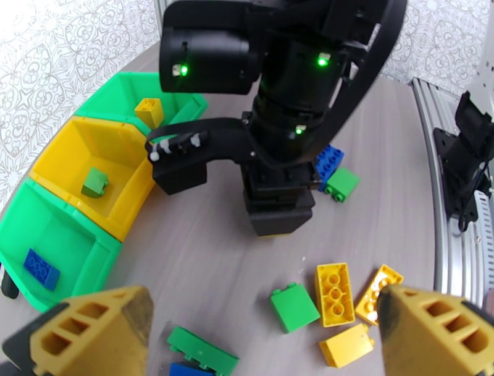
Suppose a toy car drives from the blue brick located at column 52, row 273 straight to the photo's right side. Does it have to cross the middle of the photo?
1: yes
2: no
1
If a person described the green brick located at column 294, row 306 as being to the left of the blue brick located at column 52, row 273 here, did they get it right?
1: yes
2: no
2
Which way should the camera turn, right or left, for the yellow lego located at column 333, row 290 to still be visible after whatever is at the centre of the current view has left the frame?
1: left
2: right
2
